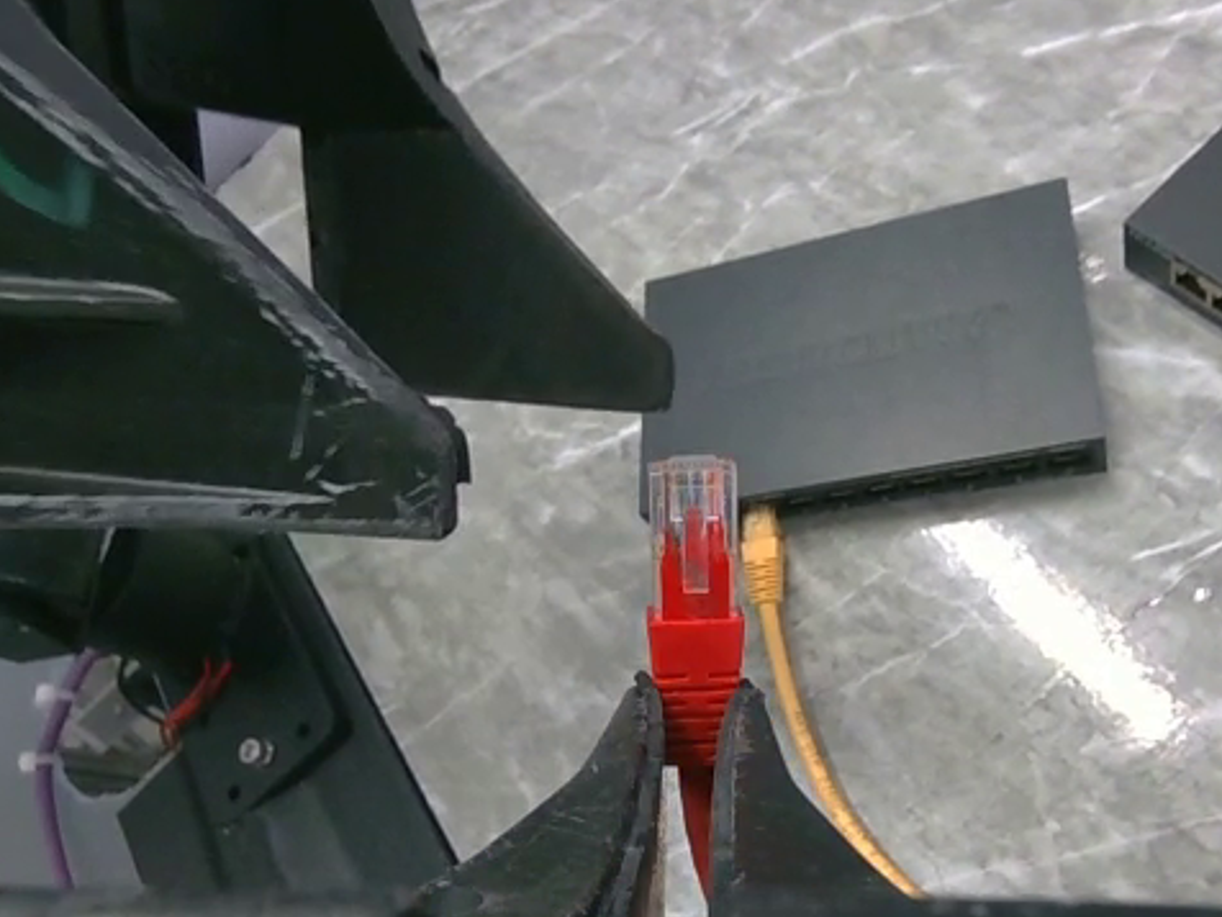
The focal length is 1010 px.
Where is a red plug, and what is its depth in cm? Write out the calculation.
Pixel: (694, 622)
Edge pixels: (653, 674), (740, 674)
Apparent size = 740 - 653 = 87 px
True size ~ 1.2 cm
Depth = focal length * true size / apparent size = 1010 * 1.2 / 87 = 13.9 cm
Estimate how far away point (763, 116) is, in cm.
43.0
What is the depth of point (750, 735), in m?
0.123
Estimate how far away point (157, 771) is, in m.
0.434
